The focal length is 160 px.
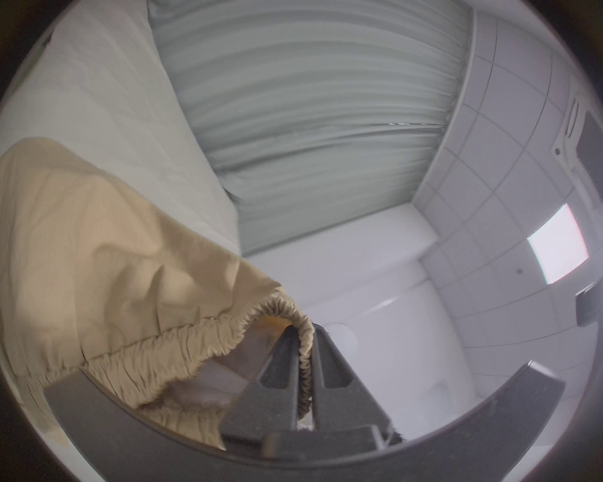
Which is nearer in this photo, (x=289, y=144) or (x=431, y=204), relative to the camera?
(x=289, y=144)

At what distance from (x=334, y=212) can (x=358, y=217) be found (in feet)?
1.649

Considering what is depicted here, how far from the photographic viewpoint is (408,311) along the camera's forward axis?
2199 mm

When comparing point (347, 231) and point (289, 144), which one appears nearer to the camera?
point (289, 144)

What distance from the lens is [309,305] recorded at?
7.119ft

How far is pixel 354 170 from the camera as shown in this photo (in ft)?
5.025

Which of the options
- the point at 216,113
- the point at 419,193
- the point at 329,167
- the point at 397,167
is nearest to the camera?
the point at 216,113

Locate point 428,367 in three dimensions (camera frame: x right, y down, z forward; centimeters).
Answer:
(193.9, 192.7, 166.5)

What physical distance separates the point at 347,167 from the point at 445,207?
65.26 inches

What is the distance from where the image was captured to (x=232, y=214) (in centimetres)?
130.0

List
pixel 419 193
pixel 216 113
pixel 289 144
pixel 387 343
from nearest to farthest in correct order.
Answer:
1. pixel 216 113
2. pixel 289 144
3. pixel 387 343
4. pixel 419 193

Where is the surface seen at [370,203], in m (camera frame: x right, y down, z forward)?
(0.938, -0.514, 2.073)

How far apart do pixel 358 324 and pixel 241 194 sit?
7.564ft

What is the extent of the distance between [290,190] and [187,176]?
0.979 meters

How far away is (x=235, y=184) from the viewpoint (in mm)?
1259

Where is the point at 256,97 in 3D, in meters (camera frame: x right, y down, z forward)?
(-0.285, -0.916, 0.800)

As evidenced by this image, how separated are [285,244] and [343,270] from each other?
2.667ft

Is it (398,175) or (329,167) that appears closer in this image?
(329,167)

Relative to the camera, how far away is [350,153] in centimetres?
135.3

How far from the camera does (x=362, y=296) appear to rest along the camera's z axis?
2.357m

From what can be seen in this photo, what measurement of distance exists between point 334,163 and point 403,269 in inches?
86.42

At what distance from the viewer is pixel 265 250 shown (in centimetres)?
212.0

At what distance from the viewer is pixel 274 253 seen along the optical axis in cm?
209.5
